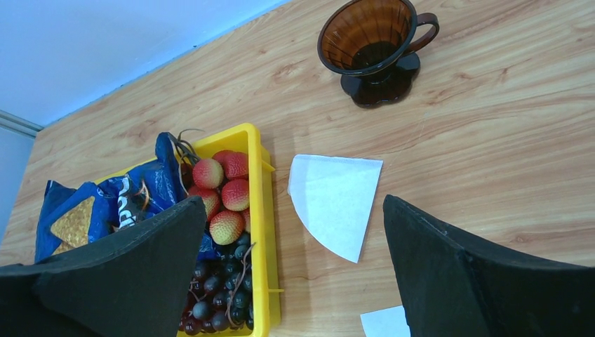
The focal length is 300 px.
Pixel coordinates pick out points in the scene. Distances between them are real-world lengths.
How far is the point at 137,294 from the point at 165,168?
0.294 m

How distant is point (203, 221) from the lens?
0.479 feet

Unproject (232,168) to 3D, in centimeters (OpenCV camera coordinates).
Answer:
(-7.3, 0.2, 35.7)

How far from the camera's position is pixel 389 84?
14.36 inches

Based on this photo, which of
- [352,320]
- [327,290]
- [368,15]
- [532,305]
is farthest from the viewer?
[368,15]

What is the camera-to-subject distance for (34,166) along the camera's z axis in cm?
73.9

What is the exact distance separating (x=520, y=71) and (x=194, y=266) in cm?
36.3

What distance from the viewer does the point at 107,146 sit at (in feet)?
2.035

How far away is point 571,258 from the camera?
244 mm

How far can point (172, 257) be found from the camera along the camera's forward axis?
110mm

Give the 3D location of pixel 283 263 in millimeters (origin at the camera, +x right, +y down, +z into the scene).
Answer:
(-13, 114, 355)

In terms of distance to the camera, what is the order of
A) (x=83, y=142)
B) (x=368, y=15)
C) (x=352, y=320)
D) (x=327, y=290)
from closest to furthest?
1. (x=352, y=320)
2. (x=327, y=290)
3. (x=368, y=15)
4. (x=83, y=142)

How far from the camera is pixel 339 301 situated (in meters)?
0.312

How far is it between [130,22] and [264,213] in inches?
18.82

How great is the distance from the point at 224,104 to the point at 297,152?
0.178 metres

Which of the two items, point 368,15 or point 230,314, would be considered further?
point 368,15

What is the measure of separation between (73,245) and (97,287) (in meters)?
0.368

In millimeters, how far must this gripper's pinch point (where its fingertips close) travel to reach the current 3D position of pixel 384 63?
210

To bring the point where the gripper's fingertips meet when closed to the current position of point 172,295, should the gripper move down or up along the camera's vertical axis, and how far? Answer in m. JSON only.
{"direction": "down", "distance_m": 0.029}

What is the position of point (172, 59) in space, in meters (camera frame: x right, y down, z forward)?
(-0.254, -0.224, 0.625)

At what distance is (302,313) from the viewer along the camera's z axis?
1.065ft

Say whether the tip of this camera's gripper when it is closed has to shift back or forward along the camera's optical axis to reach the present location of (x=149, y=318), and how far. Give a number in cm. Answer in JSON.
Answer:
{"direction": "back", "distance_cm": 5.7}

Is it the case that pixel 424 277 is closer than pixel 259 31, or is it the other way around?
pixel 424 277

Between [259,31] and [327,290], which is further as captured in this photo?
[259,31]

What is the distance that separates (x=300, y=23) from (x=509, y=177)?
37.3 centimetres

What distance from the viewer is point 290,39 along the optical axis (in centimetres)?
48.6

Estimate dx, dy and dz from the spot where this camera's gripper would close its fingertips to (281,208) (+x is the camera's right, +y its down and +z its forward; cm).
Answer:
(-1.1, 3.5, 23.4)
